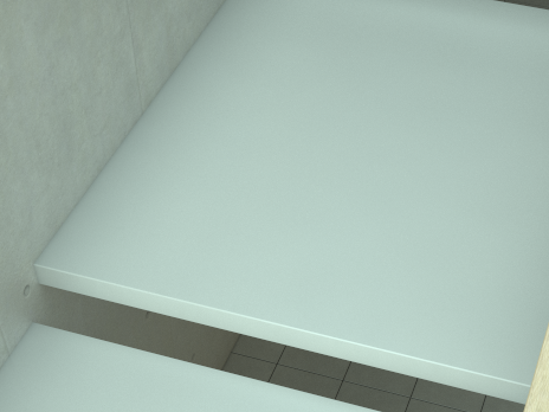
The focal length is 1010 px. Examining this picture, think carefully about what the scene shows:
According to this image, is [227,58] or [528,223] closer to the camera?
[528,223]

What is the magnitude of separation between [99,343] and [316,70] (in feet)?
4.15

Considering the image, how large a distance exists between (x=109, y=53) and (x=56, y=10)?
333 mm

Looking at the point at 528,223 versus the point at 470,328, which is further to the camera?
the point at 528,223

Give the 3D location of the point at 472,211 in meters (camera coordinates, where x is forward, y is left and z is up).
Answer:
(3.02, -0.57, -0.02)

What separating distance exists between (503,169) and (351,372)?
5.74ft

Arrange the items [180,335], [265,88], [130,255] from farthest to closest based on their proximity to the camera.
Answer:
[180,335]
[265,88]
[130,255]

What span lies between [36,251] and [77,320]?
0.38 metres

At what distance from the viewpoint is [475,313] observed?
2687 mm

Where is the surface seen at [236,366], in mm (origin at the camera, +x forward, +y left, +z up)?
(4704, 181, -721)

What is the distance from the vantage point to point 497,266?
283cm

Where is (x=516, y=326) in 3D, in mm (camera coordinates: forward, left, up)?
(2647, -631, -301)

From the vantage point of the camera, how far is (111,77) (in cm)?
316

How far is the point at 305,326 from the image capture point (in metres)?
2.66

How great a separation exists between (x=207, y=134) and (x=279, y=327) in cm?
86

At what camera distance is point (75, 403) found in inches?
104

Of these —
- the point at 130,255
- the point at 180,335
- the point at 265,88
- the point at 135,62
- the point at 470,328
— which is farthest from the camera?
the point at 180,335

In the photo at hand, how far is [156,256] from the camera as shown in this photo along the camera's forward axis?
2878mm

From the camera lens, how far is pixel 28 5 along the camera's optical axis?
2681 mm

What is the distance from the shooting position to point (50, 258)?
2874 millimetres

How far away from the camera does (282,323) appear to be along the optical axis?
267cm

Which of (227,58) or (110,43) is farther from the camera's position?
(227,58)

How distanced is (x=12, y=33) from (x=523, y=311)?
1430mm
